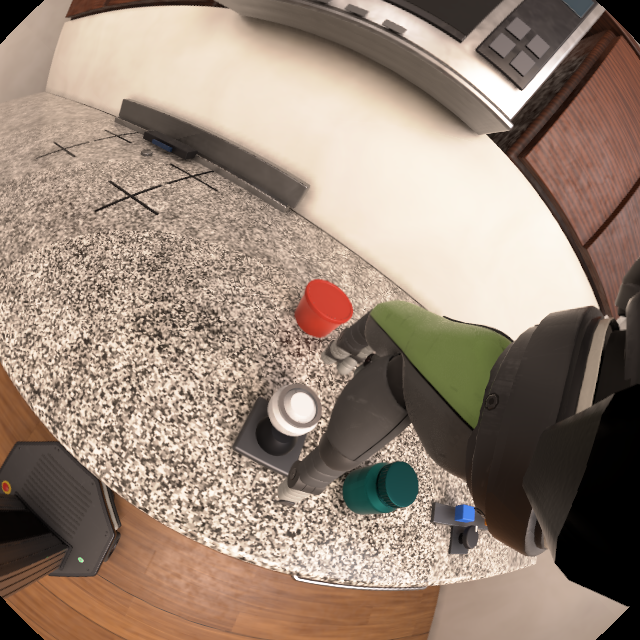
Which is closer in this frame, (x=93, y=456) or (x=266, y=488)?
(x=93, y=456)

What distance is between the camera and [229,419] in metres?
0.313

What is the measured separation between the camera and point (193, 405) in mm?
297

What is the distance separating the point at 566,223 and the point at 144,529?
1.964 metres

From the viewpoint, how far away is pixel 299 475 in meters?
0.112

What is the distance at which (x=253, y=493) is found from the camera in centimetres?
26.5

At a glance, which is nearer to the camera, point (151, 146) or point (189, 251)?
point (189, 251)

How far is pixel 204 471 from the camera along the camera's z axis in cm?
25.1

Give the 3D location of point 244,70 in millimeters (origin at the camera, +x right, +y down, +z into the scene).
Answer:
(-248, -818, 520)

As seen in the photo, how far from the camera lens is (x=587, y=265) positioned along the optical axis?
561 mm

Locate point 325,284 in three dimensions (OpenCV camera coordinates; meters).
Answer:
(0.011, -0.071, 0.502)

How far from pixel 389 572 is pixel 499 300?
900 mm

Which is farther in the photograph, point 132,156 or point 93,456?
point 132,156

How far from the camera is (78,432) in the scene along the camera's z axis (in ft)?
0.600

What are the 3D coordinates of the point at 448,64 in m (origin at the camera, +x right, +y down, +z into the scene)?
(0.263, -0.523, 0.281)

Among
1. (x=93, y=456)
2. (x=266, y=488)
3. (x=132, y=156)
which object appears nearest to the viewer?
(x=93, y=456)

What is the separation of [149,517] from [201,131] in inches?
59.78

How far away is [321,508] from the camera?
292 mm

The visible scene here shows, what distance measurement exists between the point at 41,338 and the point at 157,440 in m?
0.230

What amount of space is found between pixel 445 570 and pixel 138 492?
550 millimetres

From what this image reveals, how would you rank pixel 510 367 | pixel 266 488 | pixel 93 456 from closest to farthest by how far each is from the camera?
pixel 510 367 → pixel 93 456 → pixel 266 488

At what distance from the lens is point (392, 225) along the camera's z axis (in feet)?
2.469

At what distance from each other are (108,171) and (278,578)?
169.1cm
